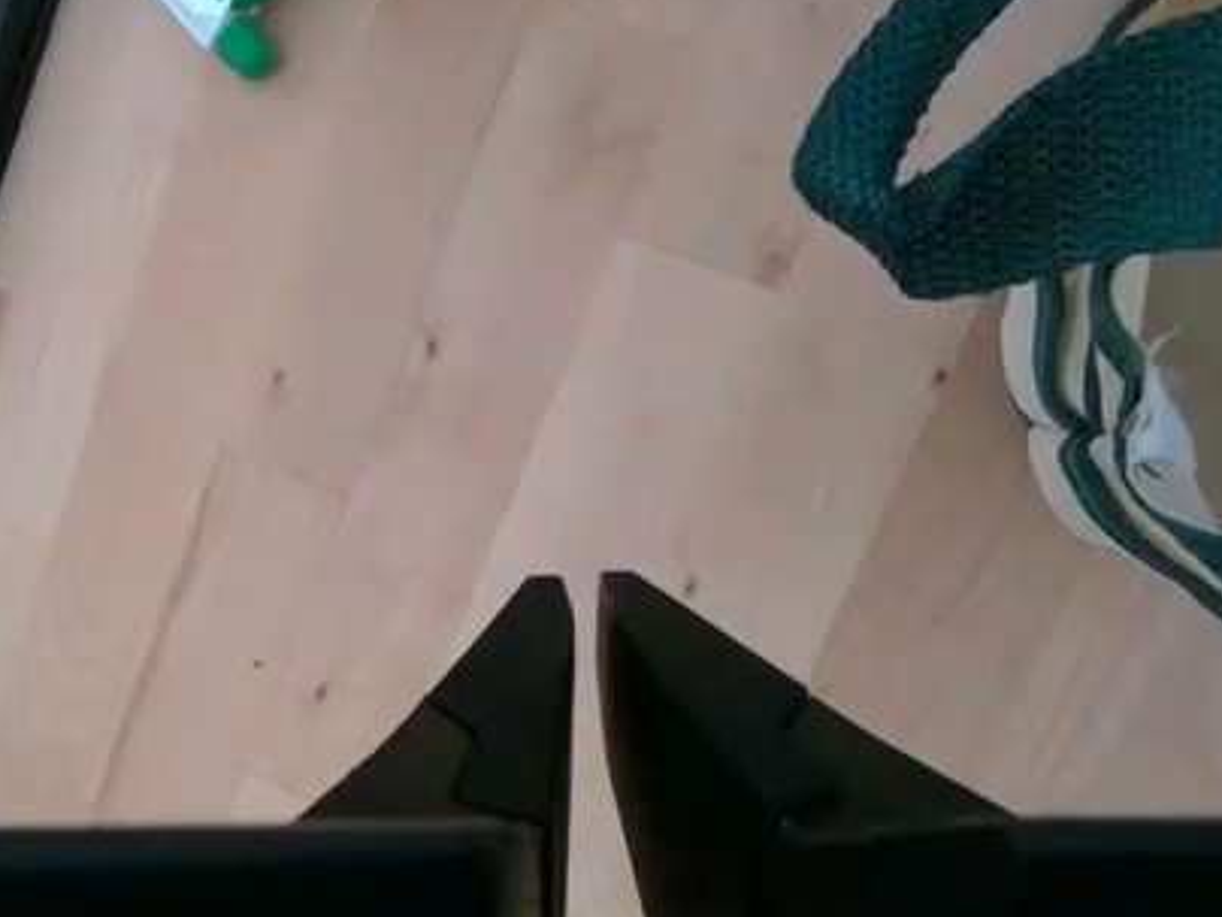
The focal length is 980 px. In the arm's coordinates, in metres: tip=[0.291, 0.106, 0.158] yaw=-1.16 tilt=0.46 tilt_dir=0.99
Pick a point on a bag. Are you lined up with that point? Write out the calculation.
Bag: at (1187, 201)
Going straight down, the gripper lands at: (676, 525)
Gap right in the image ≈ 0.064 m
Gap up in the image ≈ 0.044 m
Image right, in the arm's axes = (cos(yaw), sin(yaw)) = (cos(-1.16), sin(-1.16)) = (0.399, -0.917)
Image up, in the arm's axes = (-sin(yaw), cos(yaw)) = (0.917, 0.399)
Move = gap right · image right + gap up · image up = 0.064 · (0.399, -0.917) + 0.044 · (0.917, 0.399) = (0.066, -0.041) m
Goal = tip + move = (0.291, 0.106) + (0.066, -0.041) = (0.357, 0.065) m
Distance to move = √(0.066² + (-0.041)²) = 0.078 m
Lined up (within 0.02 m)? 0.078 ≥ 0.02, so no
